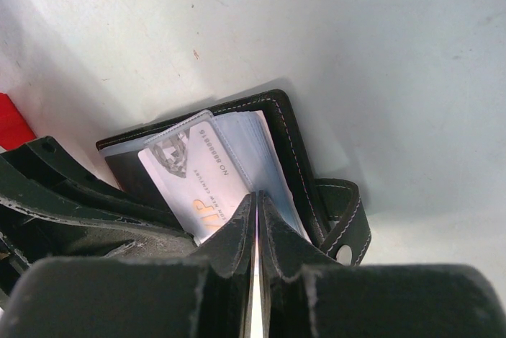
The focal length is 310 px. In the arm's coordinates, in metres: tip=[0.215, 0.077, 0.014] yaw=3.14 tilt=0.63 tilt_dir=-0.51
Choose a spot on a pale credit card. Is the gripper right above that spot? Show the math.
Pale credit card: pixel (184, 158)
Where the gripper would land: (266, 190)
Gap right in the picture ≈ -0.042 m
Gap up in the picture ≈ 0.011 m
Picture right, in the arm's axes = (cos(yaw), sin(yaw)) = (cos(3.14), sin(3.14)) = (-1.000, 0.002)
Picture up, in the arm's axes = (-sin(yaw), cos(yaw)) = (-0.002, -1.000)
Move = gap right * picture right + gap up * picture up = -0.042 * (-1.000, 0.002) + 0.011 * (-0.002, -1.000) = (0.042, -0.011) m
Goal = tip + move = (0.215, 0.077) + (0.042, -0.011) = (0.257, 0.066) m
Length of the move = sqrt(0.042^2 + (-0.011)^2) = 0.043 m
Lined up (within 0.02 m)? 0.043 >= 0.02, so no
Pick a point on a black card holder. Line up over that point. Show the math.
Black card holder: pixel (326, 197)
Where the gripper would land: (266, 190)
Gap right in the picture ≈ 0.032 m
Gap up in the picture ≈ 0.012 m, after correcting for the viewing angle (in raw pixels, the point is below the landing spot)
Picture right, in the arm's axes = (cos(yaw), sin(yaw)) = (cos(3.14), sin(3.14)) = (-1.000, 0.002)
Picture up, in the arm's axes = (-sin(yaw), cos(yaw)) = (-0.002, -1.000)
Move = gap right * picture right + gap up * picture up = 0.032 * (-1.000, 0.002) + 0.012 * (-0.002, -1.000) = (-0.032, -0.012) m
Goal = tip + move = (0.215, 0.077) + (-0.032, -0.012) = (0.183, 0.065) m
Length of the move = sqrt((-0.032)^2 + (-0.012)^2) = 0.034 m
Lined up already (within 0.02 m)? 0.034 >= 0.02, so no
